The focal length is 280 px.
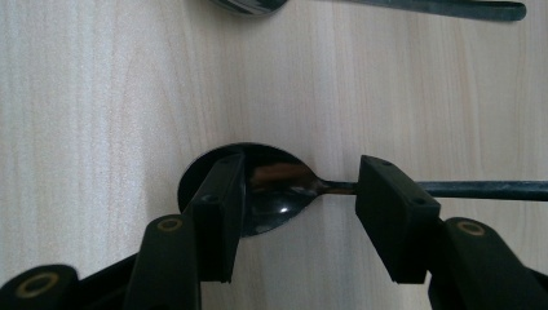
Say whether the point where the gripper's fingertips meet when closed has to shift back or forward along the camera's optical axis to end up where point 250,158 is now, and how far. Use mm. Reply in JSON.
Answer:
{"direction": "back", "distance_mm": 19}

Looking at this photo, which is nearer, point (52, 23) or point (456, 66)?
point (52, 23)

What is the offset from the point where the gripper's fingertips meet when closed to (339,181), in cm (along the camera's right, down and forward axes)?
(2.0, 0.5, 1.2)

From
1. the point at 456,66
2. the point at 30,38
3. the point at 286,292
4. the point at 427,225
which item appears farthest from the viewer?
the point at 456,66

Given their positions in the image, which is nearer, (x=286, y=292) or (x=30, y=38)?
(x=30, y=38)

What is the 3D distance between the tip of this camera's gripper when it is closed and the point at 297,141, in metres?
0.014

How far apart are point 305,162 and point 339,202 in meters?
0.024

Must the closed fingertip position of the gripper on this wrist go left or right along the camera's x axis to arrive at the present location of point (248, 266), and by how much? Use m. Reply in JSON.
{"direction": "left", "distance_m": 0.019}

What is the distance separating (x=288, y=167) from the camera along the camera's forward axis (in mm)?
96

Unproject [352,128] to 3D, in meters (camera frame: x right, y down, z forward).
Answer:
(0.035, -0.012, 0.126)

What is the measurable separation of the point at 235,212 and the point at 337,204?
0.201 feet

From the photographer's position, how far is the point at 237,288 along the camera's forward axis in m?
0.112

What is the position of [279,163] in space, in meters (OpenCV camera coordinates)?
(0.002, 0.003, 0.095)

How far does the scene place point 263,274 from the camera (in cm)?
11.5

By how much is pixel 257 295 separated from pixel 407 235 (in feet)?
0.234

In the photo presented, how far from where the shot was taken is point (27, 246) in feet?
0.301

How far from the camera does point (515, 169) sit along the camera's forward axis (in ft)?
0.513

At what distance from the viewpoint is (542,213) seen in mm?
163

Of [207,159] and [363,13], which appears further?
[363,13]

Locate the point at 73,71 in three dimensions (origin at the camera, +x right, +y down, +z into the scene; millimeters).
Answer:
(-69, -28, 95)

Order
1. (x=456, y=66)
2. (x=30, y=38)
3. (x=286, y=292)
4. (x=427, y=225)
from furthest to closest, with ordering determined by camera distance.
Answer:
(x=456, y=66) → (x=286, y=292) → (x=30, y=38) → (x=427, y=225)

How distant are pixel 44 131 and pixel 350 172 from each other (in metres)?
0.117

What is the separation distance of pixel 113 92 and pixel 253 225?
68 mm

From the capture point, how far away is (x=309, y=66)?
120mm

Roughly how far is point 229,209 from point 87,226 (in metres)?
0.060

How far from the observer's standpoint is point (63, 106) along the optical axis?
0.095 m

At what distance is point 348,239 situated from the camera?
126 millimetres
